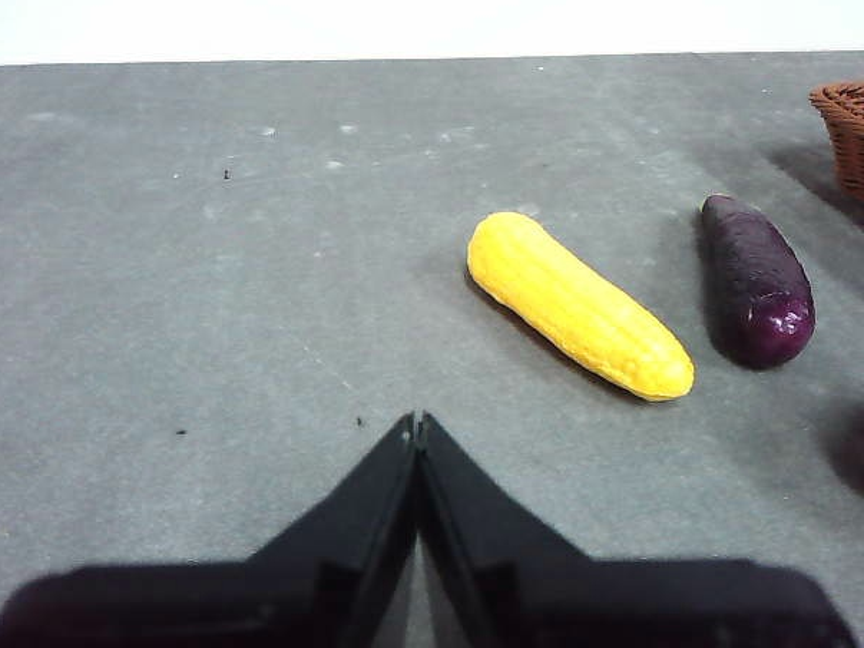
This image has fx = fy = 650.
Question: Spin the picture half a turn in its own plane. Which side of the long corn cob is the dark purple eggplant on then, left or right?
Answer: left

Question: Suppose the picture is spun 180°: on which side of the long corn cob does the dark purple eggplant land, right or left?
Answer: left

